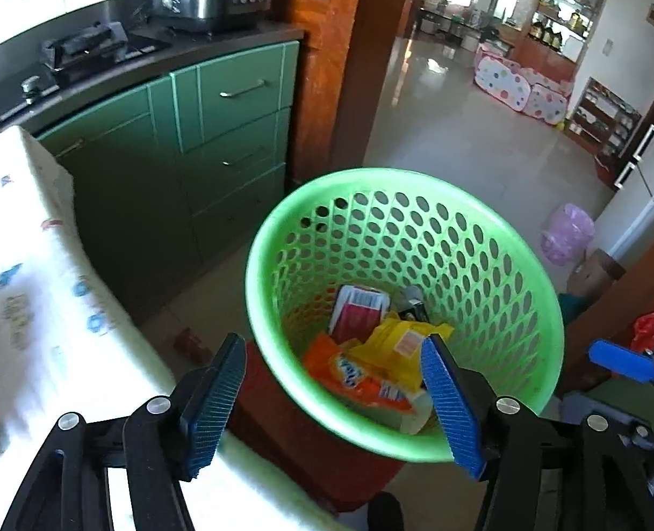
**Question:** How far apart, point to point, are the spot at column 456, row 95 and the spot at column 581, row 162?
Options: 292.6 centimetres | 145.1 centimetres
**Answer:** 145.1 centimetres

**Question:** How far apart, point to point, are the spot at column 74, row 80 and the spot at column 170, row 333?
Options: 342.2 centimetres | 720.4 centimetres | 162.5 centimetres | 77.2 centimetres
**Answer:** 77.2 centimetres

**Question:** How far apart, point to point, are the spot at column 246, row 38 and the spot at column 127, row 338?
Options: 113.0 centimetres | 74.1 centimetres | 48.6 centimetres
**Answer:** 74.1 centimetres

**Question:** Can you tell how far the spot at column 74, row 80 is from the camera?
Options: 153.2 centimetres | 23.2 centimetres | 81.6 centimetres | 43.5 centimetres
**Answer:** 43.5 centimetres

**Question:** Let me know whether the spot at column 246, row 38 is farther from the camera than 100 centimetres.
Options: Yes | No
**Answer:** No

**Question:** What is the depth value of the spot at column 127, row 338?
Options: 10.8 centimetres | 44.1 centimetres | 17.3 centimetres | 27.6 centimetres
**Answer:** 17.3 centimetres

